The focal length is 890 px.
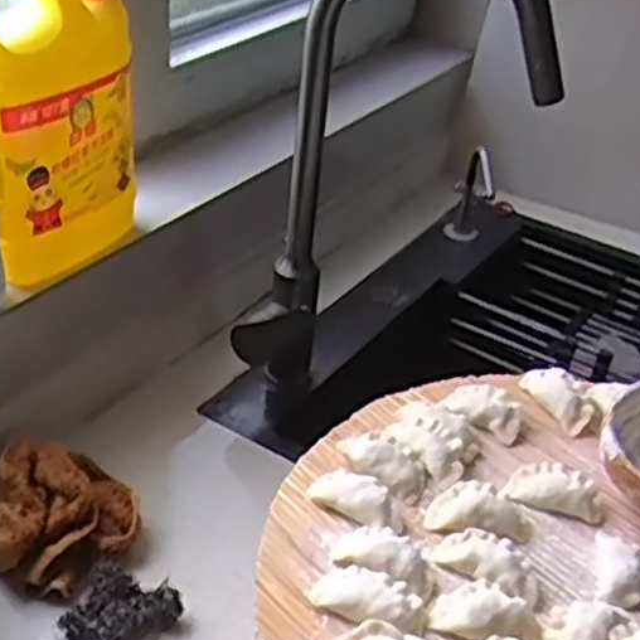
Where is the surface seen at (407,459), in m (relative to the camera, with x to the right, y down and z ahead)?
(0.061, 0.097, 0.618)

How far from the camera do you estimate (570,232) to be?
1.179 meters

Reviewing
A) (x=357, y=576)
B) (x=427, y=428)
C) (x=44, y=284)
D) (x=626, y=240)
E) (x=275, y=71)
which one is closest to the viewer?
(x=357, y=576)

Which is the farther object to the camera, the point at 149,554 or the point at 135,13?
the point at 135,13

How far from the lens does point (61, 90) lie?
0.674 meters

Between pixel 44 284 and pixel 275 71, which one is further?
pixel 275 71

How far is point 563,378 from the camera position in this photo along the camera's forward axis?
2.315 feet

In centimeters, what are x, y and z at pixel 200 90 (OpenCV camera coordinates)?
(-12.8, -24.5, 98.0)

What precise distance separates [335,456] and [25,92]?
34.1cm

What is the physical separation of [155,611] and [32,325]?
31.9 cm

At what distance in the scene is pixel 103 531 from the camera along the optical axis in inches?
26.64

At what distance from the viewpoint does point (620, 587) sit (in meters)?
0.551

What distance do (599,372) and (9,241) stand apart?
0.700m

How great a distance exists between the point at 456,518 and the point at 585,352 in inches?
21.46

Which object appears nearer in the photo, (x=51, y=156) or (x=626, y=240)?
(x=51, y=156)

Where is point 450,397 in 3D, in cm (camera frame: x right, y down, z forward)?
(10.1, 6.1, 69.6)

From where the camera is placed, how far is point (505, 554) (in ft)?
1.820

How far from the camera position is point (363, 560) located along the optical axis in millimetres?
535

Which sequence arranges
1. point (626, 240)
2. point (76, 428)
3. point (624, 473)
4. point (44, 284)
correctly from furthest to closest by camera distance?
point (626, 240) > point (76, 428) > point (44, 284) > point (624, 473)

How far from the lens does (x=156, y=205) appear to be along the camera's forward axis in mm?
1023

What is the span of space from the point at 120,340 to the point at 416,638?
0.463 meters

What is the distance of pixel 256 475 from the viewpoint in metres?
0.825

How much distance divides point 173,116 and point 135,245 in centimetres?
19.4
